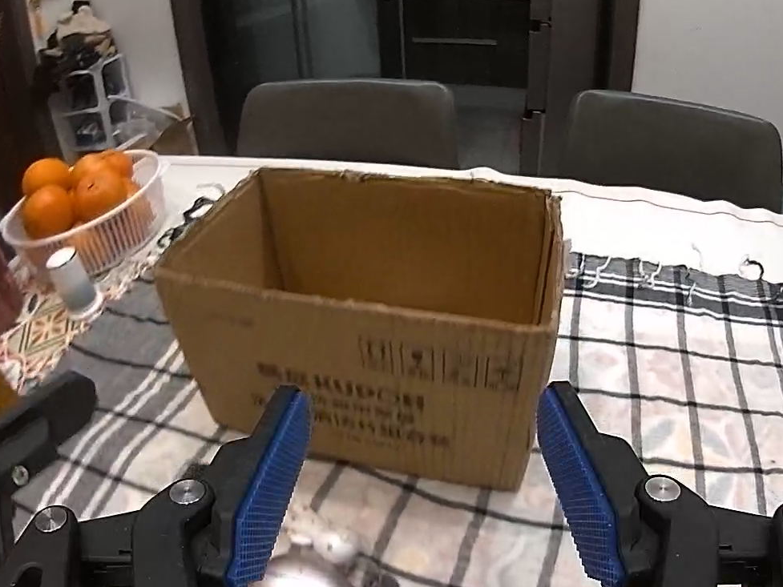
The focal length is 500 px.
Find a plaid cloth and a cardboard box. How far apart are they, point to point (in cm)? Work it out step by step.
Plaid cloth: pixel (755, 393), depth ≈ 34.4 cm
Cardboard box: pixel (300, 267), depth ≈ 41.5 cm
Offset across the image ≈ 40.5 cm
Depth offset = 41.5 − 34.4 = 7.1 cm
Total distance = √(offset across the image² + depth offset²) = √(40.5² + 7.1²) = 41.1 cm
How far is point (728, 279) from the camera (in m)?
0.470
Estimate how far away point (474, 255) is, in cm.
36.7
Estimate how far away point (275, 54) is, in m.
1.610
